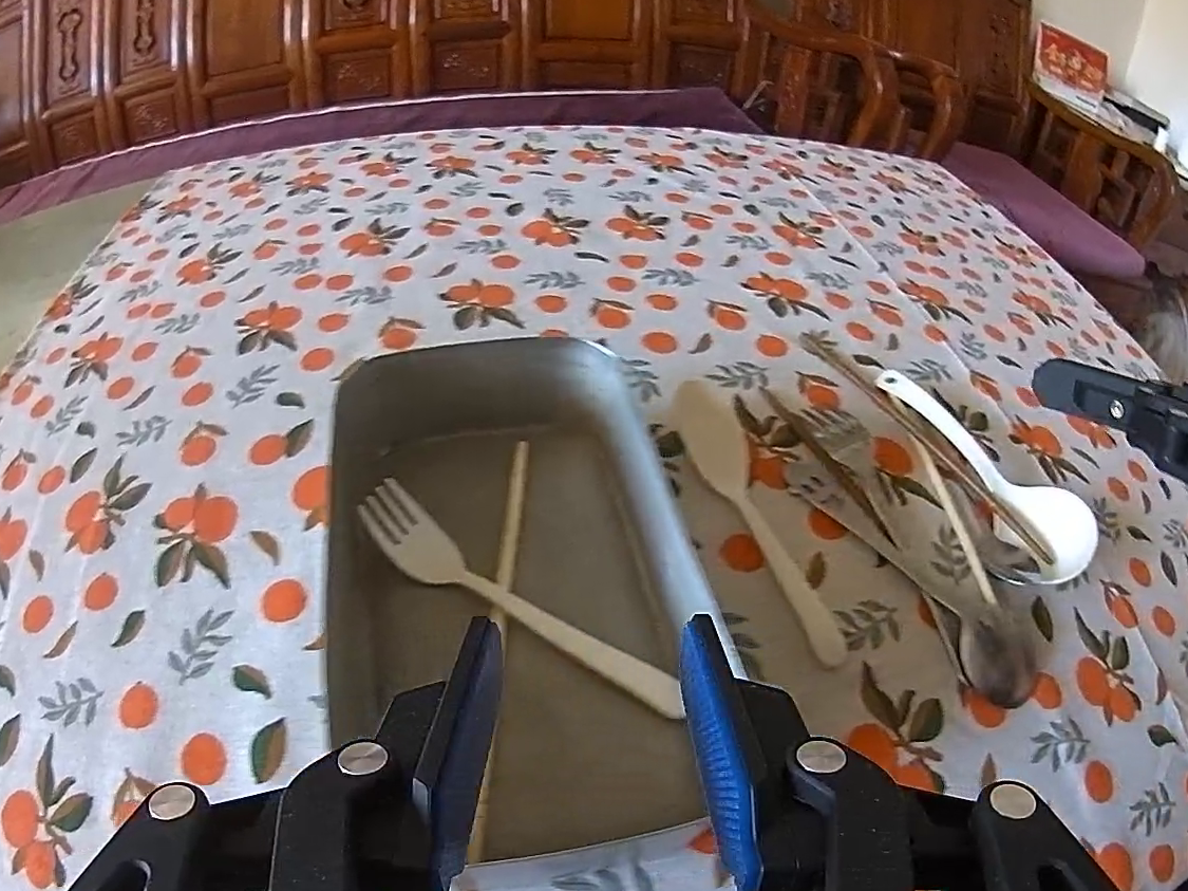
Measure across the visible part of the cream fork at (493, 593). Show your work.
Real size ≈ 14.5 cm
Edge pixels: (364, 502), (671, 718)
Size in the image = sqrt((671 - 364)^2 + (718 - 502)^2) = 375 px
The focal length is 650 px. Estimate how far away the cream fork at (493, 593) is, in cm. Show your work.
Distance = focal length * real size / size in the image = 650 * 14.5 / 375 = 25.1 cm
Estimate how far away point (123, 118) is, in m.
0.98
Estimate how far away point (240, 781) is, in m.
0.19
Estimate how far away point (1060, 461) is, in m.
0.34
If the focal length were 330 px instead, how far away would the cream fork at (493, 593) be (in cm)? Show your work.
Distance = focal length * real size / size in the image = 330 * 14.5 / 375 = 12.8 cm
